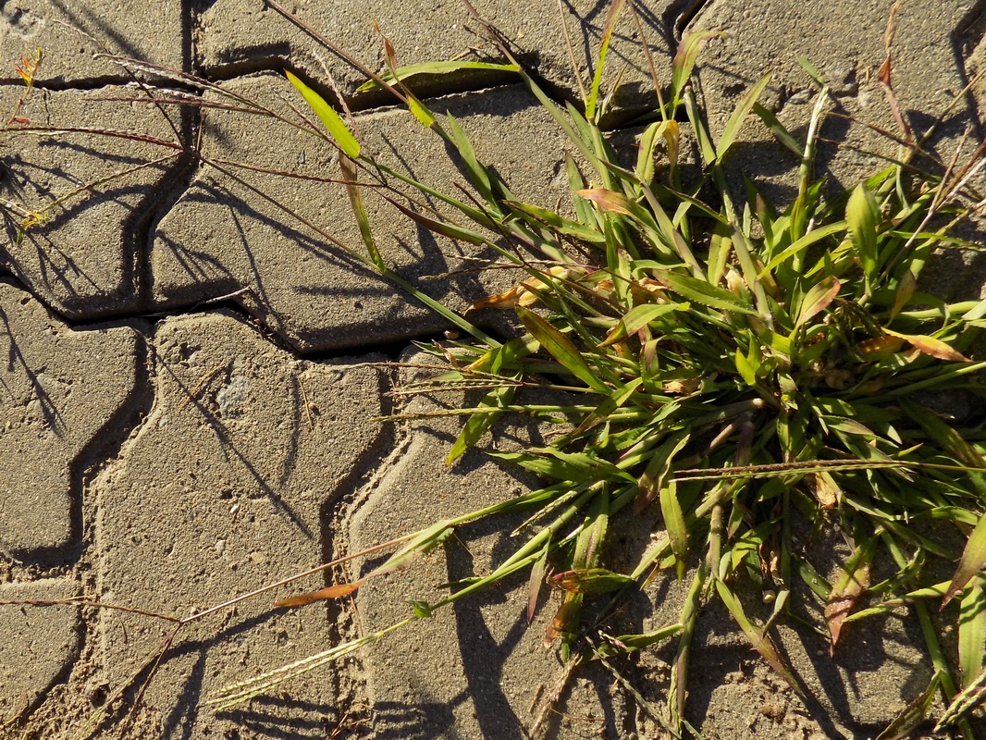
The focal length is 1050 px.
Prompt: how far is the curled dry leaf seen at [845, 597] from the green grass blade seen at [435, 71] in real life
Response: The distance is about 33.0cm.

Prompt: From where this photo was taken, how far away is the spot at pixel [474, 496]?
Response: It's roughly 54.1cm from the lens.

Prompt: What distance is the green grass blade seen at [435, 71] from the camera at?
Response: Somewhere near 54.6cm.

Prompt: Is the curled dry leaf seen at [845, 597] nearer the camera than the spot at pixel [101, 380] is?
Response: Yes

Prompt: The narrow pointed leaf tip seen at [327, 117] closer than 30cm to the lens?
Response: No

